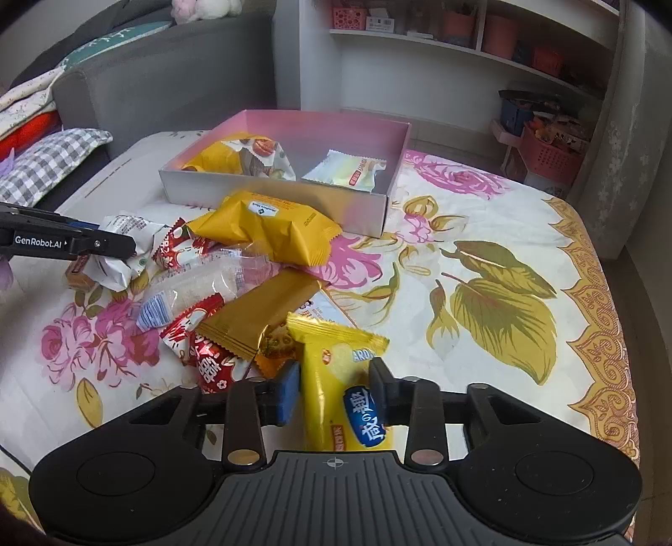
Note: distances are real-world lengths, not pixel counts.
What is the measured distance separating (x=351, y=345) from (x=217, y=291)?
4.62 inches

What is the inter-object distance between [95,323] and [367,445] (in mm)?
248

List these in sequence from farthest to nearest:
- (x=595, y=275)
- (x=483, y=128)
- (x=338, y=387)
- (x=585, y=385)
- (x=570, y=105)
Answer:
(x=483, y=128), (x=570, y=105), (x=595, y=275), (x=585, y=385), (x=338, y=387)

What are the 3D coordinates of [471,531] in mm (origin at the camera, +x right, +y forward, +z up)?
(21, 35, -38)

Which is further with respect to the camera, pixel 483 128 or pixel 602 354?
pixel 483 128

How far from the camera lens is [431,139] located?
3.751 feet

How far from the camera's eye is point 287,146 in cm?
40.4

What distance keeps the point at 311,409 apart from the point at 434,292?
0.16 m

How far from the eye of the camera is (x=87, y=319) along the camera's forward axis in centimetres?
21.8

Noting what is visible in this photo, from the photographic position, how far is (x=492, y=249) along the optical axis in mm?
276

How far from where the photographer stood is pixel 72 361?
7.46 inches

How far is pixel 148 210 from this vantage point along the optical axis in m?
0.32

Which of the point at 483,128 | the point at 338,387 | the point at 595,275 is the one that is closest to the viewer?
the point at 338,387

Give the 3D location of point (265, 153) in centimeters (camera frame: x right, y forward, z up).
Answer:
(-6.7, 26.9, 12.8)

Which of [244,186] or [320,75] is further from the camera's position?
[320,75]

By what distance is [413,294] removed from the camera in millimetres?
242

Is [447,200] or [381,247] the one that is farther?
[447,200]

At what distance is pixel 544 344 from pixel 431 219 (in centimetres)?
16.5

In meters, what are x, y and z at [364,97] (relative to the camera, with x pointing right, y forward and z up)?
(0.114, 1.091, 0.780)

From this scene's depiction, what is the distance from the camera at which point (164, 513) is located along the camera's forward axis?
0.120 feet

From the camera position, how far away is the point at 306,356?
0.440ft

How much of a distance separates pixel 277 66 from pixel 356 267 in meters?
1.17

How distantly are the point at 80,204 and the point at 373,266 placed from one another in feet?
1.43
